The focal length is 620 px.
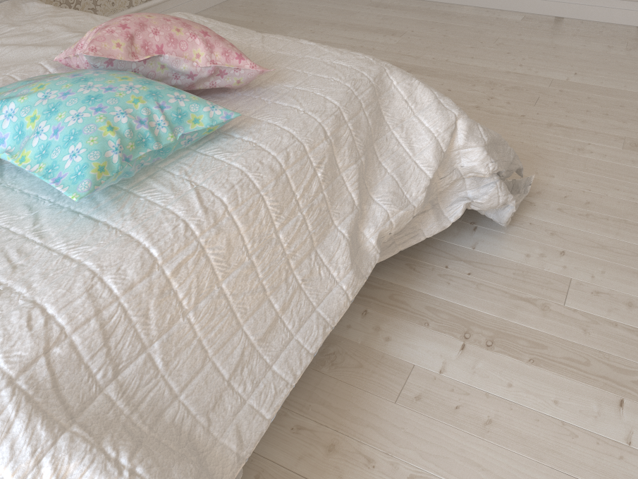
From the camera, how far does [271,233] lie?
109 cm

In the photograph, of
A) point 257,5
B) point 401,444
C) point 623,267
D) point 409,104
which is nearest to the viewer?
point 401,444

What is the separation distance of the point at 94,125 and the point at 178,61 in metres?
0.29

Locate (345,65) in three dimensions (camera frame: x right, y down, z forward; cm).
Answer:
(6, -41, 142)

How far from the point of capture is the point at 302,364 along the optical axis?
3.50 ft

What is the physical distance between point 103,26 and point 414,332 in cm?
94

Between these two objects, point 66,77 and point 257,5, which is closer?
point 66,77

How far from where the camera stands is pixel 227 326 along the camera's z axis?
987 millimetres

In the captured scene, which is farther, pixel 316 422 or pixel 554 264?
pixel 554 264

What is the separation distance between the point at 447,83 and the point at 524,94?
1.04ft

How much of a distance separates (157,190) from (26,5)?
1.29m

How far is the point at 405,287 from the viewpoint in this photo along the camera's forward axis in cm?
157

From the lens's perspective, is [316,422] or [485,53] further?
[485,53]

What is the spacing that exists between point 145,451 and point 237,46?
1058 millimetres

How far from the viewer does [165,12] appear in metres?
3.26

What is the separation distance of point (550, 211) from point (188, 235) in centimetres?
125

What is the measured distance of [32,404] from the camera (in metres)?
0.73

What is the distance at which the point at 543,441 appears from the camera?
1.22 m

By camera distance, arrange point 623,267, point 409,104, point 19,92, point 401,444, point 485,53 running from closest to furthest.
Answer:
point 19,92 < point 401,444 < point 409,104 < point 623,267 < point 485,53

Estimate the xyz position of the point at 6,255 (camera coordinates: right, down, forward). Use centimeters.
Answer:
(-43, 2, 87)

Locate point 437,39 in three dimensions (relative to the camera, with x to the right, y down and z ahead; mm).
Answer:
(602, -1009, 3068)

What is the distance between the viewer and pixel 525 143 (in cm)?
217

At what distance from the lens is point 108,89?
1.01m
